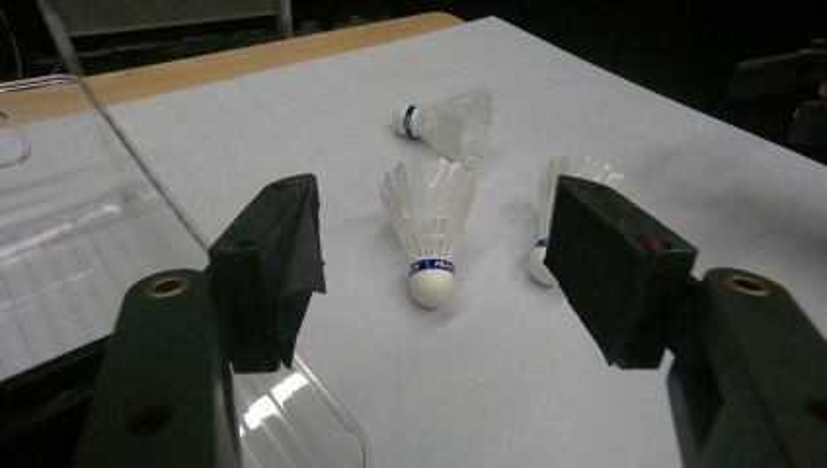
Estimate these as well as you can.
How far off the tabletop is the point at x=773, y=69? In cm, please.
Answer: Its height is 11.1 centimeters.
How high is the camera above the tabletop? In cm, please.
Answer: It's 20.0 centimeters up.
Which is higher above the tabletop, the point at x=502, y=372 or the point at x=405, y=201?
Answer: The point at x=405, y=201 is higher.
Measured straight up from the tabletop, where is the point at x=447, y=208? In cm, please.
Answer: It's 4.1 centimeters up.
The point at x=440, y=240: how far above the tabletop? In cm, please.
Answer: It's 3.1 centimeters up.
